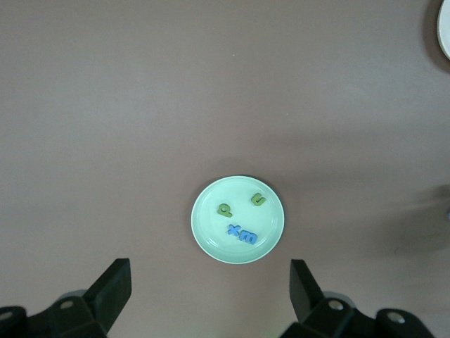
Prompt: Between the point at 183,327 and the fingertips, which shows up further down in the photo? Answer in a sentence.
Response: The point at 183,327 is further down in the photo.

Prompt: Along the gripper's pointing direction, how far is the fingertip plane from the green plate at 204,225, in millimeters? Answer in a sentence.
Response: Only counting the approach direction, the green plate at 204,225 is forward of the fingertip plane by 435 mm.

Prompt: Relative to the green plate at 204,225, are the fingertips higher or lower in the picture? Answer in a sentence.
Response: The fingertips are lower in the picture.

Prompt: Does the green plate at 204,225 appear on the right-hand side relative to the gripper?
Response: No

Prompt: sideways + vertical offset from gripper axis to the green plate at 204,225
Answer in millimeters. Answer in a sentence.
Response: To center the green plate at 204,225 on the tool axis, the gripper moves 40 mm to the left and 95 mm down.

